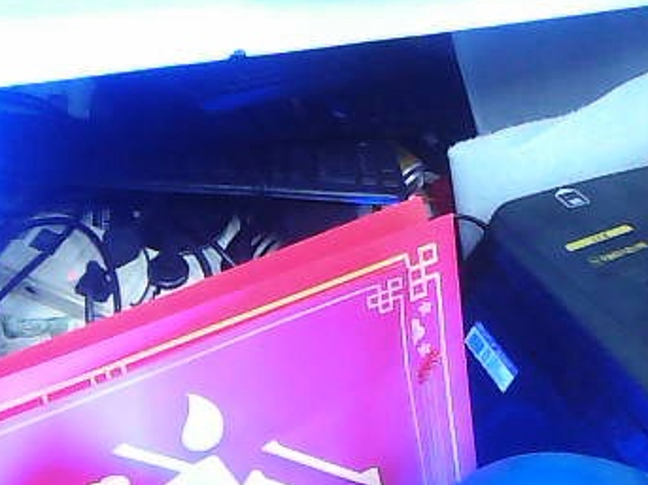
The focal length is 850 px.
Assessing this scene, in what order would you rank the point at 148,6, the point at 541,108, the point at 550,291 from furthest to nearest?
the point at 541,108, the point at 550,291, the point at 148,6

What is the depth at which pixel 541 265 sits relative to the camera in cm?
61.8

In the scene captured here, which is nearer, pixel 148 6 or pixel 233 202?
pixel 148 6

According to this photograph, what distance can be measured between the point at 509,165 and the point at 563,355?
6.34 inches

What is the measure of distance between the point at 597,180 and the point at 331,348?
0.319 metres

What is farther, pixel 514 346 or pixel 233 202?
pixel 233 202

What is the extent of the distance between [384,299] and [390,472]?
134 mm

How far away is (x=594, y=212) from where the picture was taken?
66.9cm

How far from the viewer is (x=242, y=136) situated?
0.822m

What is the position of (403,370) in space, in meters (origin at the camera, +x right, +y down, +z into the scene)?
(0.049, 0.079, 0.538)

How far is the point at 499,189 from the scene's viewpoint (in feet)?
2.261

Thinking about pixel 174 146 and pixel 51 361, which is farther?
pixel 174 146

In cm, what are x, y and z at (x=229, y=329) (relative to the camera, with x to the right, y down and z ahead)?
(-5.1, 4.7, 46.2)

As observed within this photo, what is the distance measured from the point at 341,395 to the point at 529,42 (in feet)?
1.531

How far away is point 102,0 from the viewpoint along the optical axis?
376mm

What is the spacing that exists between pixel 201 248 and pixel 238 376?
0.281 m

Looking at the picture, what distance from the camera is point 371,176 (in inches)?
31.78

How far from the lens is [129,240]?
2.385 ft

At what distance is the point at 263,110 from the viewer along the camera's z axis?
860 millimetres

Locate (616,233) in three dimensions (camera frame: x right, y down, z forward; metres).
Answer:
(0.218, -0.008, 0.656)

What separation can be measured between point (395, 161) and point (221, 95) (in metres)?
0.190

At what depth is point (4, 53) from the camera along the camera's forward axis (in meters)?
0.374

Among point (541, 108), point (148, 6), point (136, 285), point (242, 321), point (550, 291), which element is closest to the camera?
point (148, 6)
